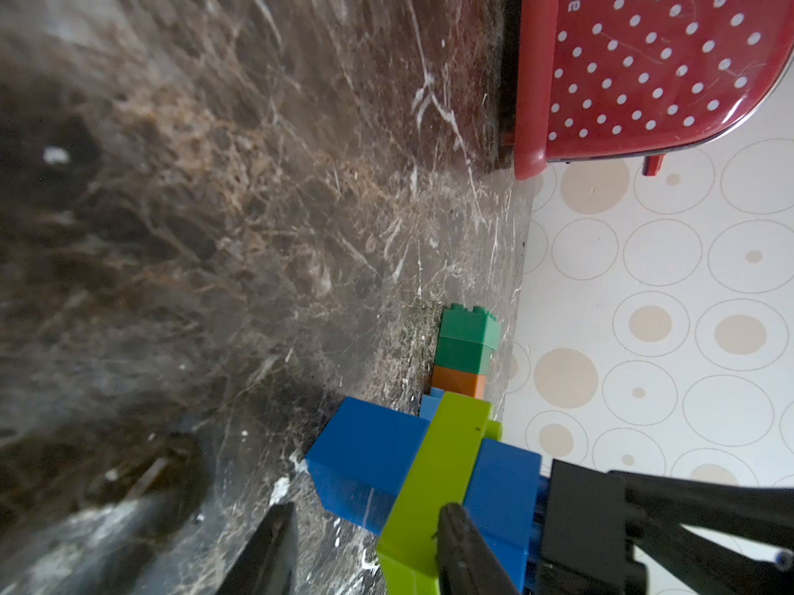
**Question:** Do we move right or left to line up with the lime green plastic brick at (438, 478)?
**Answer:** right

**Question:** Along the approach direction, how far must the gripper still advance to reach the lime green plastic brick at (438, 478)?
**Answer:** about 0.019 m

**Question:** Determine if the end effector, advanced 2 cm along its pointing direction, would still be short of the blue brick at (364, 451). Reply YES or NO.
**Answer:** YES

